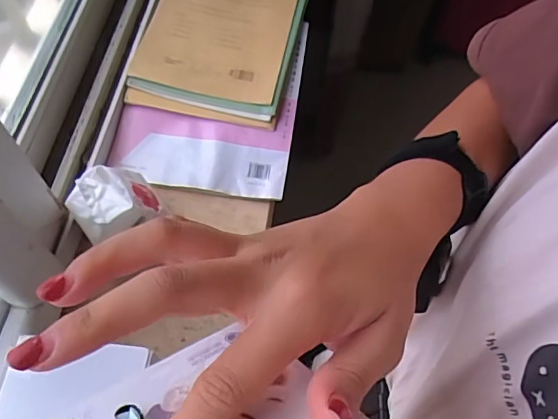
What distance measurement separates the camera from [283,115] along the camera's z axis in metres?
0.604

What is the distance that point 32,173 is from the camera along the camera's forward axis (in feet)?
1.416

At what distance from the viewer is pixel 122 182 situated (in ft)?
1.529

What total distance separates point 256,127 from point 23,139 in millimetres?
252

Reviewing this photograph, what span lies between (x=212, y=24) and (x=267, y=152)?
0.671ft

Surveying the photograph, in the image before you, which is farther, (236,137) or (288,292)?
(236,137)

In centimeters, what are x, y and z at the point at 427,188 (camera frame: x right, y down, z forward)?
(7.9, -1.1, 25.8)

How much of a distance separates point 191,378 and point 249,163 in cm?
39.7

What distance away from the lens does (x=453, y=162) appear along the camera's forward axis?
0.270 m

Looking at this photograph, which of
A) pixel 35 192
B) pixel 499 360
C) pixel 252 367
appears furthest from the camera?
pixel 35 192

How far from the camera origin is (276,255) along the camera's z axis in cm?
18.8

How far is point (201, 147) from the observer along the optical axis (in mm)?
578

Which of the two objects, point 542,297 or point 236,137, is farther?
point 236,137

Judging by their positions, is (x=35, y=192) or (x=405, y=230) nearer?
(x=405, y=230)

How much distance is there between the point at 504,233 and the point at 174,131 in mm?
432

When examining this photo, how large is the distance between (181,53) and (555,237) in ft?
1.701

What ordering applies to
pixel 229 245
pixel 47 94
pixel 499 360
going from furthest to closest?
pixel 47 94, pixel 499 360, pixel 229 245

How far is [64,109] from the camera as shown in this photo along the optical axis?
1.868 ft

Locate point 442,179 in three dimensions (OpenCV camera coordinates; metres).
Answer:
(0.089, -0.016, 0.263)

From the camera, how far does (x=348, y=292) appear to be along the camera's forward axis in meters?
0.181

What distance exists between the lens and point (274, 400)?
17.8 centimetres

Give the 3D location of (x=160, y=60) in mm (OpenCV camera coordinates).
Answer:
(-146, -183, 605)
